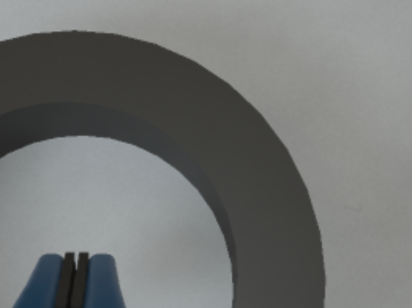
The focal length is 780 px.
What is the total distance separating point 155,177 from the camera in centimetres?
19.4

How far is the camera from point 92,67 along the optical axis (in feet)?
0.581

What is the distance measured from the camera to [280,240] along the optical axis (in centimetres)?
16.6

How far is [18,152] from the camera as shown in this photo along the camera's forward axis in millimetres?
196

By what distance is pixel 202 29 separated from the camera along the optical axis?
20.7 centimetres

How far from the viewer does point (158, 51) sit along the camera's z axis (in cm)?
17.8

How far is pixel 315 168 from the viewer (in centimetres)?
19.6

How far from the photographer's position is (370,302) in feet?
0.611
